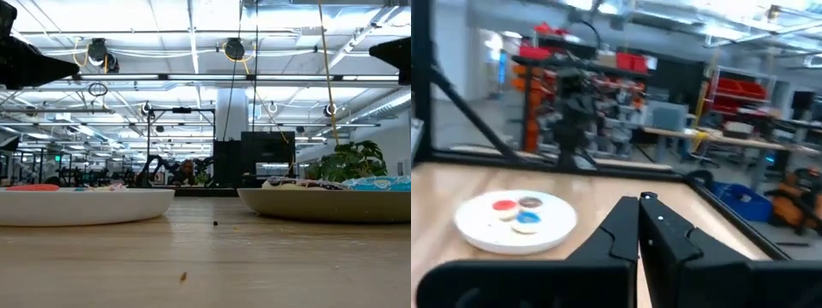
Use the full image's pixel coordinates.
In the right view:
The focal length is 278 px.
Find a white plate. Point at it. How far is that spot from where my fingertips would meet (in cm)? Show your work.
Where the fingertips would meet: pixel (636, 202), depth ~ 10.9 cm
White plate: pixel (517, 238), depth ~ 42.2 cm
Ahead = object depth - fingertip depth = 42.2 - 10.9 = 31.3 cm
Right of the fingertips ~ -15.1 cm
Down from the fingertips ~ 10.9 cm
Distance = sqrt(ahead**2 + right**2 + down**2) = sqrt(31.3**2 + (-15.1)**2 + 10.9**2) = 36.4 cm
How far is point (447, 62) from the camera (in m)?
4.523
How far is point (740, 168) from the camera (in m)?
3.902
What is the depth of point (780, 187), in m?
2.484
